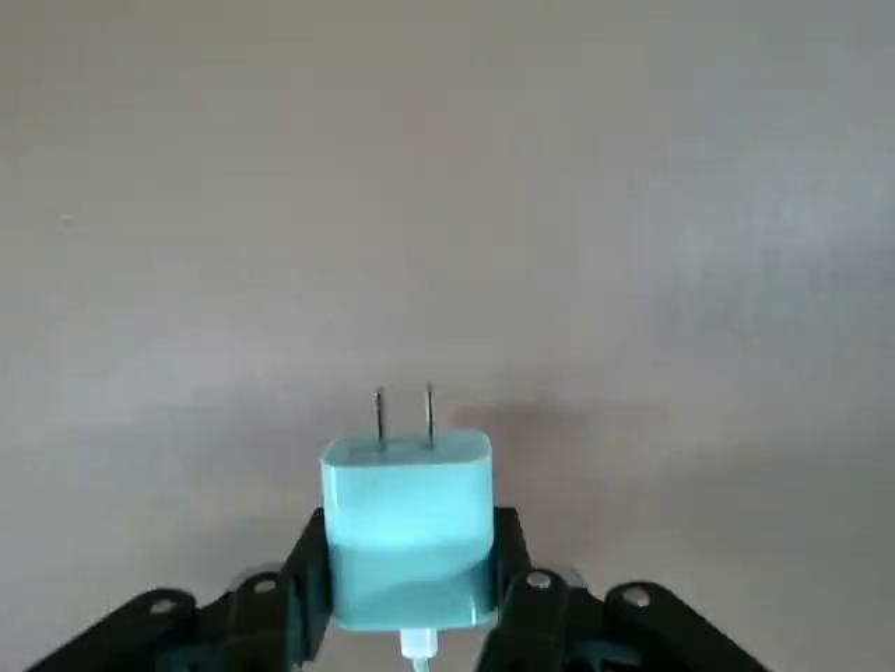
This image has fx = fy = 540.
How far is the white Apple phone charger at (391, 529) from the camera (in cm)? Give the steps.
Physical size ≈ 4.0 cm
Edge pixels: (326, 531), (493, 526)
Size in pixels = sqrt((493 - 326)^2 + (531 - 526)^2) = 167 px
Distance from the camera = focal length * physical size / size in pixels = 540 * 4.0 / 167 = 12.9 cm
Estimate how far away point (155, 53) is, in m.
0.215
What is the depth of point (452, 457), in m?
0.130
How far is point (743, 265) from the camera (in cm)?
18.1
